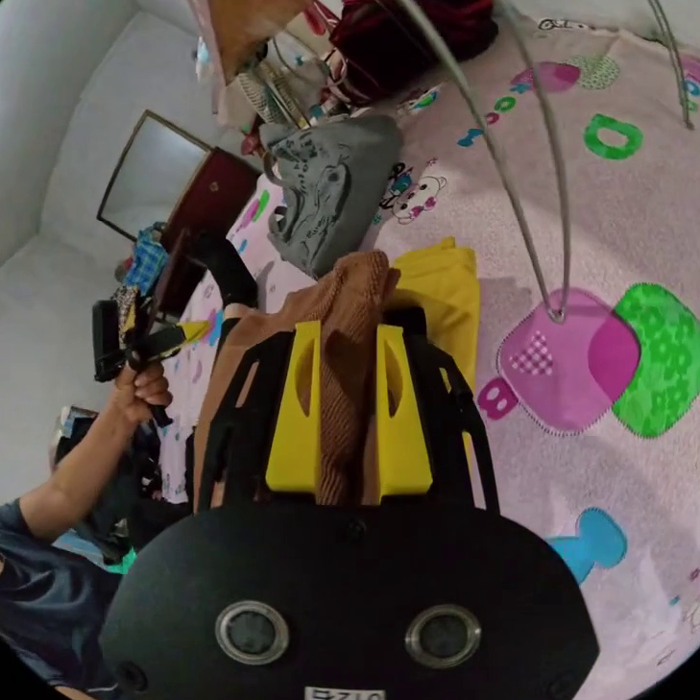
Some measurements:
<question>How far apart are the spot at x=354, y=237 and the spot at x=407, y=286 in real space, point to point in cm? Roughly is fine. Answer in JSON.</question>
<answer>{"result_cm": 27}</answer>
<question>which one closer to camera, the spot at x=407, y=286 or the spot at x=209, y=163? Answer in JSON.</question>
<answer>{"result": "spot at x=407, y=286"}</answer>
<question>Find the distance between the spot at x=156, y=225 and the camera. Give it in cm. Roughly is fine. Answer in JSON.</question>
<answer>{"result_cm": 337}</answer>
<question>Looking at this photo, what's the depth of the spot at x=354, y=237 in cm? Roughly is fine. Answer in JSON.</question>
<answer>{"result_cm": 53}</answer>
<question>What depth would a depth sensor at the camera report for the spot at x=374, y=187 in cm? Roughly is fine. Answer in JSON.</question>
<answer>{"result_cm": 50}</answer>
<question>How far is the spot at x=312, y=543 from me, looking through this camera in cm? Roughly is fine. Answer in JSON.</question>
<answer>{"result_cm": 5}</answer>
